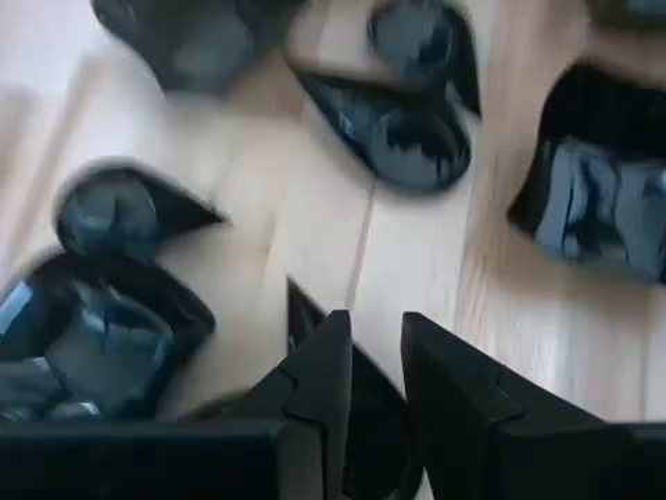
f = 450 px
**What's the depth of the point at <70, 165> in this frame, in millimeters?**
230 millimeters

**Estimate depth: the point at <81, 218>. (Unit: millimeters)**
208 millimeters

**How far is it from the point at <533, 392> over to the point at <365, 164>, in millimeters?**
154 millimeters

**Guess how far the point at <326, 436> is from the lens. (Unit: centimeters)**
6.3 centimeters

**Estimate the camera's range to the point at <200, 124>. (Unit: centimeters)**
23.0 centimeters

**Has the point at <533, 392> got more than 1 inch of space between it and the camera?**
yes

